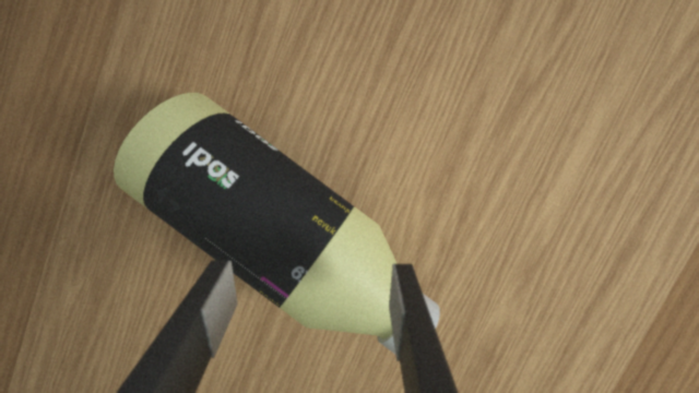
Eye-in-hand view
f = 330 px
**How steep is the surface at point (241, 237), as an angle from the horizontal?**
6°.

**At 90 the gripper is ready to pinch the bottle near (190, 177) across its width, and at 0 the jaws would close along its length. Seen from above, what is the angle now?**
35°.

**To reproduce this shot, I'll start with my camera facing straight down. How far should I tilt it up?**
8°.

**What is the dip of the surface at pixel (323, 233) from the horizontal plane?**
36°.

